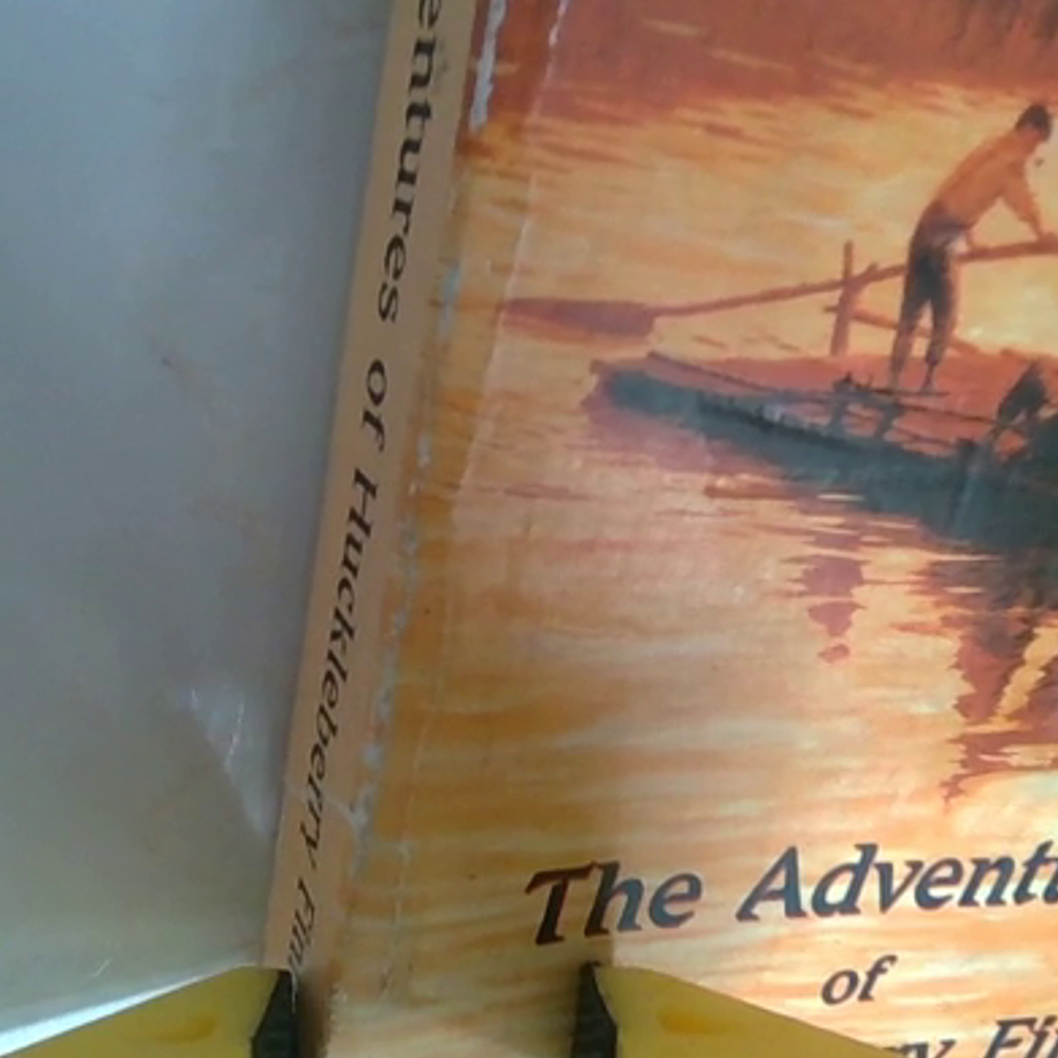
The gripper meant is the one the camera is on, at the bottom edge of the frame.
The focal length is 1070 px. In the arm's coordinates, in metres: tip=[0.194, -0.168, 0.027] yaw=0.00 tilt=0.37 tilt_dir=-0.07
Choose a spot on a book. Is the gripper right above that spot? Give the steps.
Book: at (769, 653)
Going straight down, the gripper lands at: (435, 1019)
Gap right in the image: about 0.022 m
Gap up in the image: about 0.036 m
Image right, in the arm's axes = (cos(yaw), sin(yaw)) = (cos(0.00), sin(0.00)) = (1.000, 0.000)
Image up, in the arm's axes = (-sin(yaw), cos(yaw)) = (0.000, 1.000)
Move = gap right * image right + gap up * image up = 0.022 * (1.000, 0.000) + 0.036 * (0.000, 1.000) = (0.022, 0.036) m
Goal = tip + move = (0.194, -0.168) + (0.022, 0.036) = (0.216, -0.132) m
Length of the move = sqrt(0.022^2 + 0.036^2) = 0.042 m
Lined up (within 0.02 m)? 0.042 >= 0.02, so no
